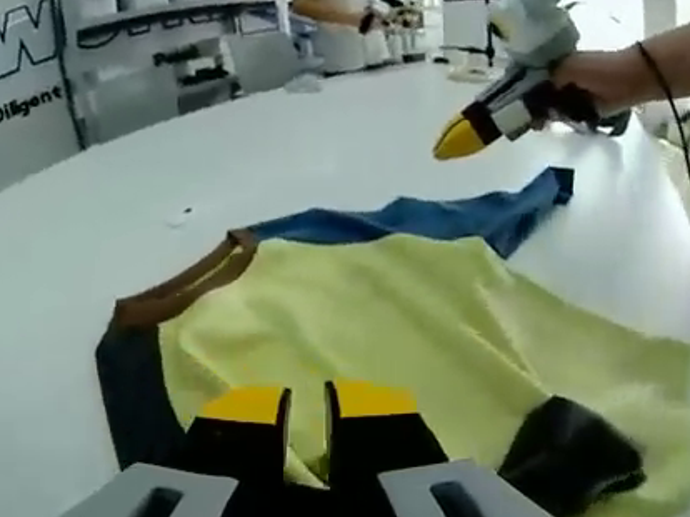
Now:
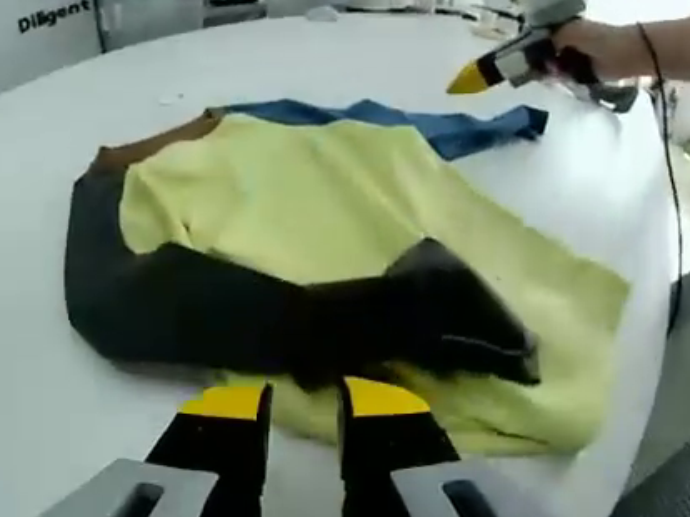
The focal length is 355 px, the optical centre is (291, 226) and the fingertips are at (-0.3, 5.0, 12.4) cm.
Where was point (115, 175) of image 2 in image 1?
[147, 339]
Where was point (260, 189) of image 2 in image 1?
[332, 344]
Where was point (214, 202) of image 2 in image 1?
[283, 373]
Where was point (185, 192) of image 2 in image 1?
[244, 365]
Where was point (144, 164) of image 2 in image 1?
[181, 328]
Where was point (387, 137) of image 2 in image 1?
[453, 254]
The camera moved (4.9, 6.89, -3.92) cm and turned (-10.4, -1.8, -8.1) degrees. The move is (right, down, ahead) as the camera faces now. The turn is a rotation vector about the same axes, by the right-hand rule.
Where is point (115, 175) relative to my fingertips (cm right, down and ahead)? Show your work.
Same point in image 1: (147, 339)
Lens distortion: too large to triangulate
Estimated depth ≈ 27.5 cm
Right of the camera ≈ -15.1 cm
Down from the camera ≈ -4.3 cm
From the fingertips = (right, down, depth) - fingertips = (-15.1, -4.3, 27.5) - (-0.3, 5.0, 12.4) = (-14.8, -9.3, 15.1) cm
Would closing now pinch that exact spot? no
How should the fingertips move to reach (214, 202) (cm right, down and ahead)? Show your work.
Same point in image 1: (283, 373)
Lens distortion: too large to triangulate
Estimated depth ≈ 24.7 cm
Right of the camera = (x - centre x) * depth / focal length = (214 - 291) * 24.7 / 355 = -5.4 cm
Down from the camera = (y - centre y) * depth / focal length = (202 - 226) * 24.7 / 355 = -1.7 cm
From the fingertips = (right, down, depth) - fingertips = (-5.4, -1.7, 24.7) - (-0.3, 5.0, 12.4) = (-5.1, -6.7, 12.3) cm
Would closing now pinch that exact spot? no
